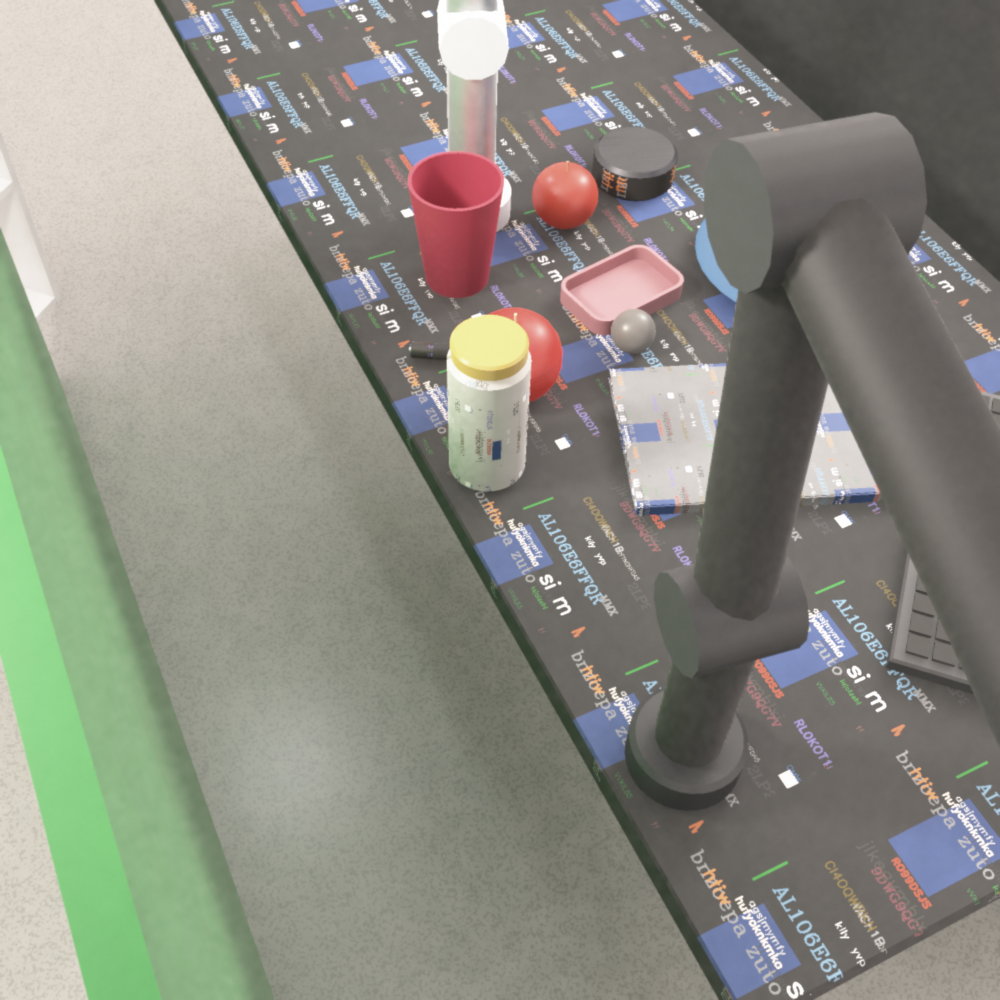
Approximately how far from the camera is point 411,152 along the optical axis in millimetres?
1237

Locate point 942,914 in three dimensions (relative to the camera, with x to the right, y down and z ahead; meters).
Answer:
(0.283, 0.265, 0.751)

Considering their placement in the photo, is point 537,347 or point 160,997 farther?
point 537,347

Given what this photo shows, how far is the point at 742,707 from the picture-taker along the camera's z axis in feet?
2.756

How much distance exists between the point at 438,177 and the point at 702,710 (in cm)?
57.8

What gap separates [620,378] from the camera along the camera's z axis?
1.023m

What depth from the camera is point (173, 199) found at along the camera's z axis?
93.55 inches

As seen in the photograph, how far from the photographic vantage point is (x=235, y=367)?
208.9cm

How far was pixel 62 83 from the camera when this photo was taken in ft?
8.595

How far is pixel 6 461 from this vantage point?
0.492 meters

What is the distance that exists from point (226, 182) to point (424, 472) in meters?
1.633

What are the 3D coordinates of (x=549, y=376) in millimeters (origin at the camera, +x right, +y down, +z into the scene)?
(41, -103, 978)

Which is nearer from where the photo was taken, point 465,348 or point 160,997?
point 160,997

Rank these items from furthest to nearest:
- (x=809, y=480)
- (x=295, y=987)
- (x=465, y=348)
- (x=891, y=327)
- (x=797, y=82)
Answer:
1. (x=797, y=82)
2. (x=295, y=987)
3. (x=809, y=480)
4. (x=465, y=348)
5. (x=891, y=327)

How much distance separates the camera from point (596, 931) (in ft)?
4.889

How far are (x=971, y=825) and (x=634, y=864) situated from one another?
0.812 metres

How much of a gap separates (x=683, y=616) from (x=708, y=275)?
0.541m
